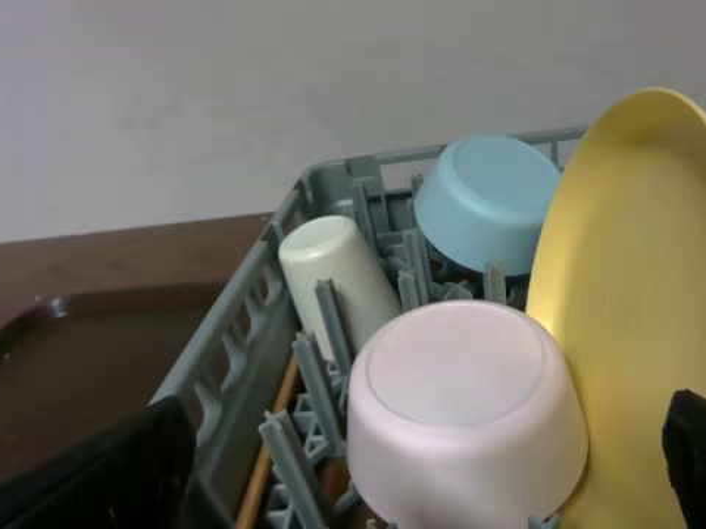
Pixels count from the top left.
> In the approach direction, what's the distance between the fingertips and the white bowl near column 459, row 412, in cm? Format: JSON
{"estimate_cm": 7.7}
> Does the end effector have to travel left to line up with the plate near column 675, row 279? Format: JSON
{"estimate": false}
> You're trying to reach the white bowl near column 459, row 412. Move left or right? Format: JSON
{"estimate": "right"}
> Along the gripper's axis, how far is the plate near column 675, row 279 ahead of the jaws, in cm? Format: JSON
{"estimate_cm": 9.5}
